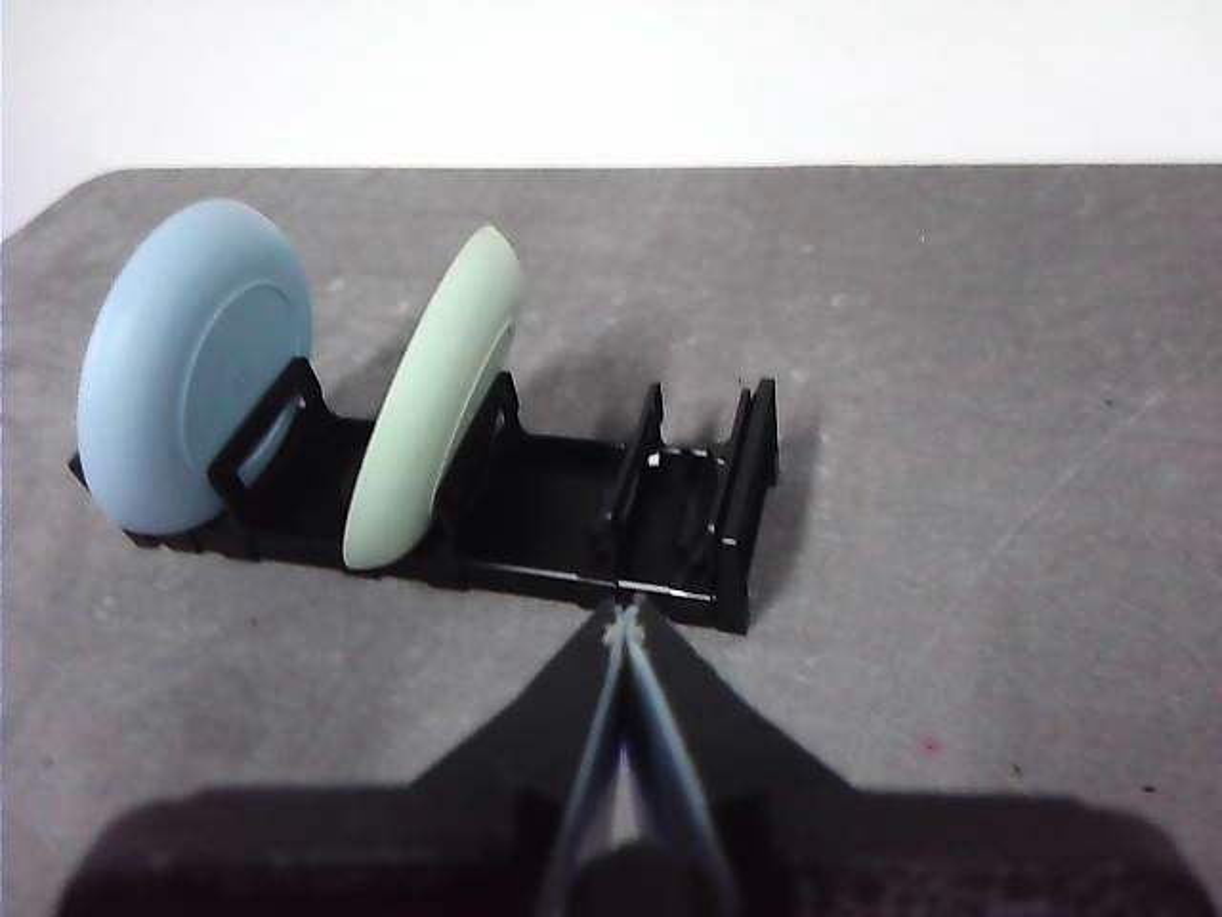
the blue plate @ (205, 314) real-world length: 178 mm
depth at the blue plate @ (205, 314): 449 mm
